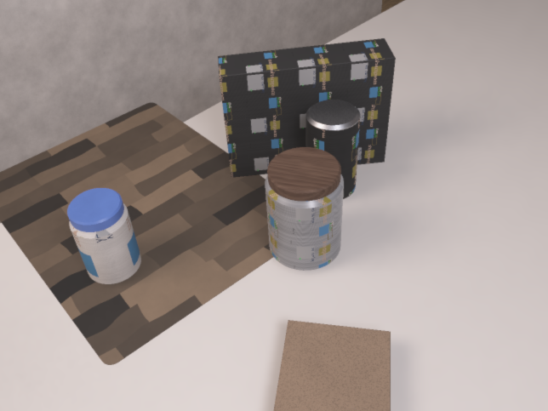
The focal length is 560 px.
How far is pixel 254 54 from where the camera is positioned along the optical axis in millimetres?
732

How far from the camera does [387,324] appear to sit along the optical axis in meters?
0.612

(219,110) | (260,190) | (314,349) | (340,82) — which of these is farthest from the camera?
(219,110)

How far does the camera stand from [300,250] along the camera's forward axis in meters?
0.641

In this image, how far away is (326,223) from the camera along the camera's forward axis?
62.1cm

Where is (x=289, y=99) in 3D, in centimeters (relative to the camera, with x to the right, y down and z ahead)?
(2.0, -13.7, 72.8)

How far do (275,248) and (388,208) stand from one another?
17.4cm

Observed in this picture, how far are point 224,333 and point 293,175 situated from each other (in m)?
0.187

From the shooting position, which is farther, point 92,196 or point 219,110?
point 219,110

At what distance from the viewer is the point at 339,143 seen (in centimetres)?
69.2

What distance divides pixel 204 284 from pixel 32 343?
202 millimetres

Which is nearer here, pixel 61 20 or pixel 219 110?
pixel 219 110

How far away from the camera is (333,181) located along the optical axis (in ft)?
1.959

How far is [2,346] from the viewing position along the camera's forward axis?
606 millimetres

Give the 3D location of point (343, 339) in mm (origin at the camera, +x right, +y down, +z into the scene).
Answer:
(69, 133, 567)

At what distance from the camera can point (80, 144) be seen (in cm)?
88.7

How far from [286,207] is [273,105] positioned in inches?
7.28

